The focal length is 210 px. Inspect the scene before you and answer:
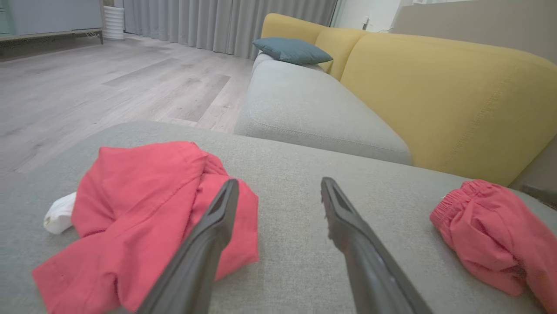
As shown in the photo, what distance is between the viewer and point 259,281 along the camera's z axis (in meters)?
0.187

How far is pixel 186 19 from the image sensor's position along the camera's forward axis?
3.048 meters

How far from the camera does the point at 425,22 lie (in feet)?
3.959

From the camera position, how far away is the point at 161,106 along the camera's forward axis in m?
1.284

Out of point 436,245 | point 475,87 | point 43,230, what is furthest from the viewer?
point 475,87

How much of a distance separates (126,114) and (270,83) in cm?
82.2

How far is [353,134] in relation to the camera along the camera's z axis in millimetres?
632

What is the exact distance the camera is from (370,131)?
2.172 feet

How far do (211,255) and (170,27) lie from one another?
4.002 meters

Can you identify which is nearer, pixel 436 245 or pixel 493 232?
pixel 493 232

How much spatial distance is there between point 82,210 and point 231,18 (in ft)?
12.118

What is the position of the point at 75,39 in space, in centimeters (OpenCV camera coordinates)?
(-223.1, -140.4, 221.1)

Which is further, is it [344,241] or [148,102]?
[148,102]

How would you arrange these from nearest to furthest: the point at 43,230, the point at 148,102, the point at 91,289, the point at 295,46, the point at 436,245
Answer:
the point at 91,289 < the point at 43,230 < the point at 436,245 < the point at 148,102 < the point at 295,46

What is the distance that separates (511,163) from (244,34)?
350.4 cm

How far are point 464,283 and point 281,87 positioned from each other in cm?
76.9

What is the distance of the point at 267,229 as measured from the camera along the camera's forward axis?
232 mm

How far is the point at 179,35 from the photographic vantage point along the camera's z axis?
10.365 ft

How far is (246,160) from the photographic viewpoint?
338 mm

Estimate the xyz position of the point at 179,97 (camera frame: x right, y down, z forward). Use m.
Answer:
(-0.690, -0.484, 1.475)

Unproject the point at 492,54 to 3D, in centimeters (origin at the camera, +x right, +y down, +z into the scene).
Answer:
(58.0, -30.3, 54.3)

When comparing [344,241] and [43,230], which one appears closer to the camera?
[344,241]

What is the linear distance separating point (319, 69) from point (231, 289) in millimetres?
1693
